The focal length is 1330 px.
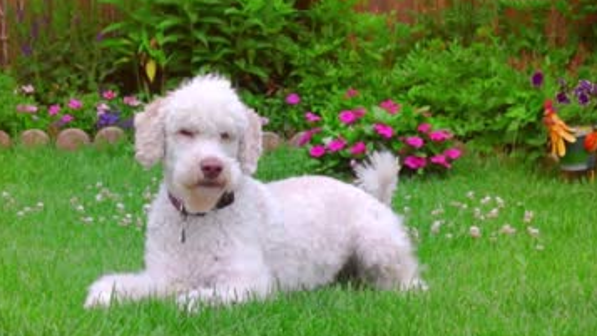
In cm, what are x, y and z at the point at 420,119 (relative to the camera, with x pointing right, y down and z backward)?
(73, -29, -797)

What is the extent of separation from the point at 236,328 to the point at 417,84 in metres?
5.12

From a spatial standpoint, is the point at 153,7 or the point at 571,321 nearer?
the point at 571,321

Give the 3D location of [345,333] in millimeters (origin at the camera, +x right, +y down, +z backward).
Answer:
(148, 525, -4205)

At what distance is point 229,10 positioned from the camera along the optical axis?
938cm

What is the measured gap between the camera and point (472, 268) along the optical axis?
5.53 meters

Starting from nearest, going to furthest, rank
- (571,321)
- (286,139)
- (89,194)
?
(571,321), (89,194), (286,139)

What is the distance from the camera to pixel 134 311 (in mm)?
4388

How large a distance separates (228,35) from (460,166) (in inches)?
91.9

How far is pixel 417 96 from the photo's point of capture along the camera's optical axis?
8811 millimetres

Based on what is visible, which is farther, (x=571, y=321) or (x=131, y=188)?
(x=131, y=188)

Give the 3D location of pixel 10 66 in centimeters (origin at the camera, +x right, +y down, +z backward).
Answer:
(-216, -77, -992)

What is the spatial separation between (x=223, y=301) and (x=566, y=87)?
440 cm

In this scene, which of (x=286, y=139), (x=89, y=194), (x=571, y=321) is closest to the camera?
(x=571, y=321)

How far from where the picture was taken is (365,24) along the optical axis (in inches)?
377

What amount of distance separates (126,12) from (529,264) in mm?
5171

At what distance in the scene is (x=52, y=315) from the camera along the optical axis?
420 cm

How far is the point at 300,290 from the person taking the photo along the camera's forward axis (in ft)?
16.9

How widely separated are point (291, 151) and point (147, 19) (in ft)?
5.69

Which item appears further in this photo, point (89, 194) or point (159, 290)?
point (89, 194)

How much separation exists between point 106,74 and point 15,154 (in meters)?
1.72

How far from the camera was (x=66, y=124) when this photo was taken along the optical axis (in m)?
9.16

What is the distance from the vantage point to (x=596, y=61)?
906 centimetres
